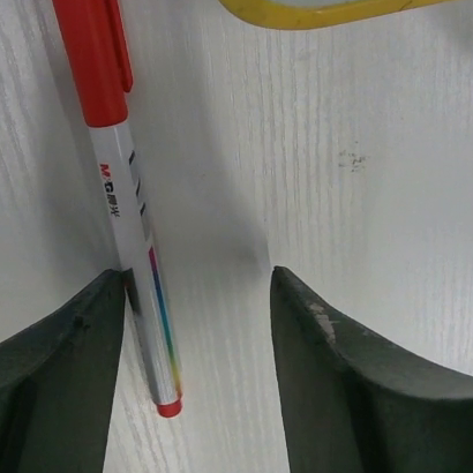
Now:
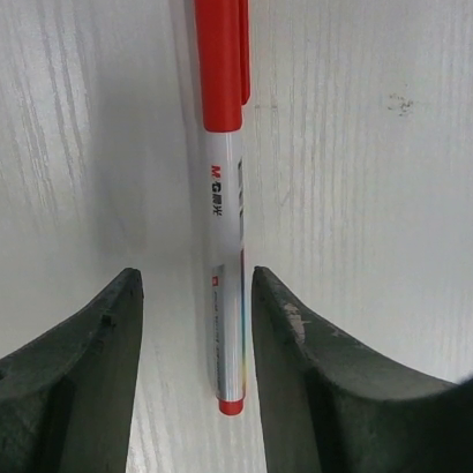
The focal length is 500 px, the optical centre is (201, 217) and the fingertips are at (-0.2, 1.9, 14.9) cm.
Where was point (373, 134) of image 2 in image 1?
[325, 191]
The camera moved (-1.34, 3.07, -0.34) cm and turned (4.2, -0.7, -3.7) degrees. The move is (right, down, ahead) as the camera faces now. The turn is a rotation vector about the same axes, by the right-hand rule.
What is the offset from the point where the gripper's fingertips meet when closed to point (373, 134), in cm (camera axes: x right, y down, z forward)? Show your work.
Same point in image 1: (325, 191)
Lens distortion: small
Without the rotation = (325, 191) rotated by (-4.2, 0.7, 3.7) degrees = (332, 236)
Parallax in y = 236 − 134 = 102 px
Pixels from centre = 236 − 217 = 19 px
Depth = (focal length × move down − pixels from centre × move ahead) / parallax = (500 × 3.07 − 19 × (-0.34)) / 102 = (1535 − (-6.46)) / 102 = 1541.46 / 102 = 15.1 cm
Right of the camera = (x − centre x) × depth / focal length = (373 − 201) × 15.1 / 500 = 5.2 cm
Down from the camera = (y − centre y) × depth / focal length = (134 − 217) × 15.1 / 500 = -2.5 cm
Offset = (right, down, depth) − fingertips = (5.2, -2.5, 15.1) − (-0.2, 1.9, 14.9) = (5.4, -4.4, 0.2) cm
Would the fingertips close on that exact spot? no
